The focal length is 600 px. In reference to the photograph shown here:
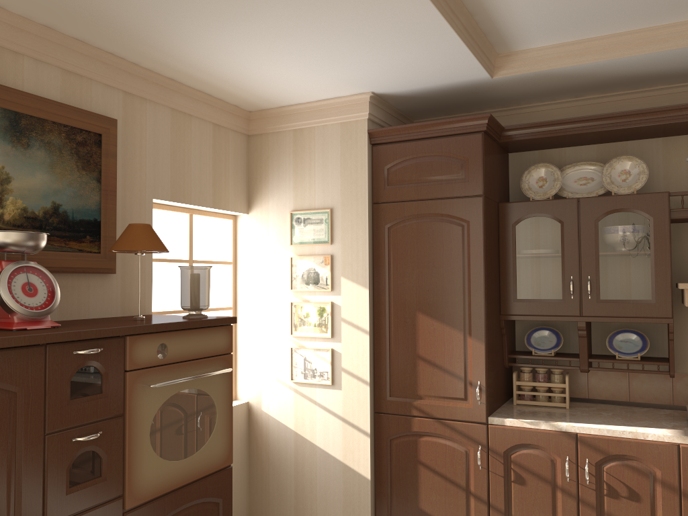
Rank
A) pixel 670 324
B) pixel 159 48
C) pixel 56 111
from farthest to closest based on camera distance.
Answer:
pixel 670 324 > pixel 159 48 > pixel 56 111

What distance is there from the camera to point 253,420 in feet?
11.4

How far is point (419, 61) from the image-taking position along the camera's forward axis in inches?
107

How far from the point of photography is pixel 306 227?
132 inches

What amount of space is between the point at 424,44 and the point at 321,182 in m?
1.04

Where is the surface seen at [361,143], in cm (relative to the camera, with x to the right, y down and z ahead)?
(10, -62, 321)

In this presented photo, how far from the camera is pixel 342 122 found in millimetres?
3271

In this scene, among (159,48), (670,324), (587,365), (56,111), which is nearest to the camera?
(56,111)

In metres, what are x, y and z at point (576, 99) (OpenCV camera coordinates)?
(1.28, -0.87, 3.28)

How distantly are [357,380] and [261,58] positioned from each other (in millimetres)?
1689

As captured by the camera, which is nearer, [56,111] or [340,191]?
[56,111]

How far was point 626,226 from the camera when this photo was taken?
9.56 ft

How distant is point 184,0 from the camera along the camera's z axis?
2.12 m

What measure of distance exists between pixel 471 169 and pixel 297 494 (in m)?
2.00

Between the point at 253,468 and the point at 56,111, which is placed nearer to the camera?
the point at 56,111

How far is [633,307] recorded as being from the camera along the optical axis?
288 cm

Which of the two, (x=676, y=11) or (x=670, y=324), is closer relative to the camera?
(x=676, y=11)

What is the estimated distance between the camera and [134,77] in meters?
2.75

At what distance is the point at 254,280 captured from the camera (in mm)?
3505

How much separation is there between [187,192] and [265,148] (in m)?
0.63

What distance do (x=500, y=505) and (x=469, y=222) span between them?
137cm

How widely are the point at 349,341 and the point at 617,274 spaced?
1394 mm

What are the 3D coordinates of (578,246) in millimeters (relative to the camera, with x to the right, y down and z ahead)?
(1181, -56, 3005)
